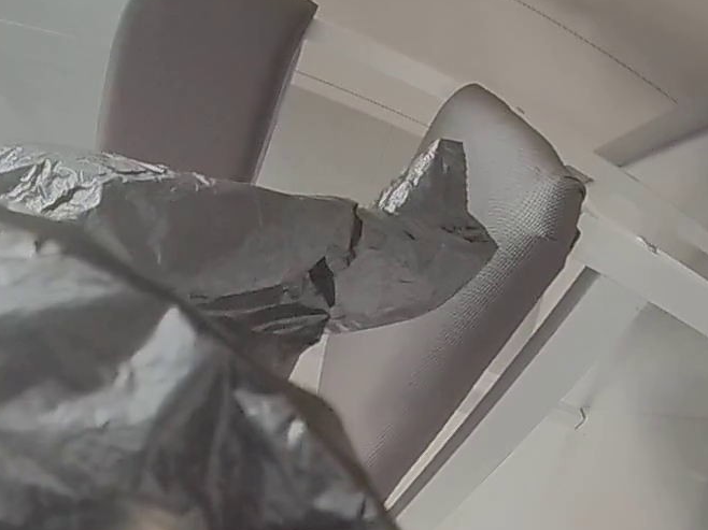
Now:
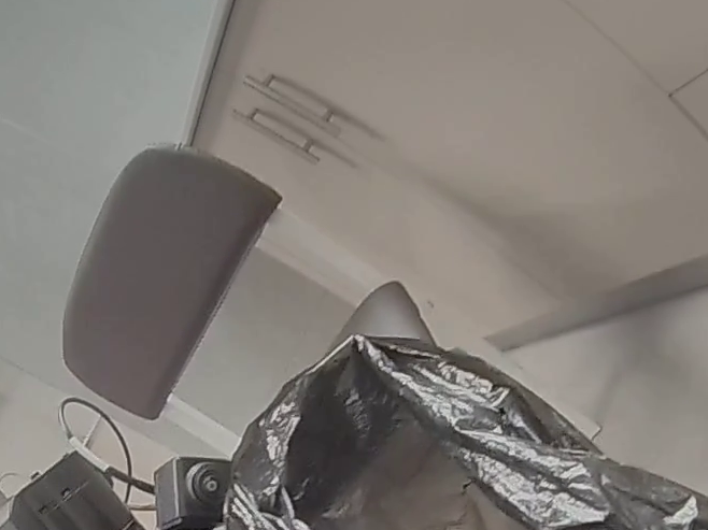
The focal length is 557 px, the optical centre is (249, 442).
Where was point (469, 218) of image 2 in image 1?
[550, 7]
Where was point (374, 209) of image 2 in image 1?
[433, 13]
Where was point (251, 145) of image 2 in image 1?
out of view
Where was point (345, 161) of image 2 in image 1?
out of view
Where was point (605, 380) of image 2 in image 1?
out of view
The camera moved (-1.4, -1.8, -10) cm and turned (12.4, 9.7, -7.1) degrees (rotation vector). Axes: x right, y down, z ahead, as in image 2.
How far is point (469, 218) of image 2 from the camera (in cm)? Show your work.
In image 1: (550, 7)
Lens distortion: too large to triangulate
Depth by eye ~ 76.9 cm
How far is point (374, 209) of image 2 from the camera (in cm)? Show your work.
In image 1: (433, 13)
Lens distortion: too large to triangulate
Depth by eye ~ 86.1 cm
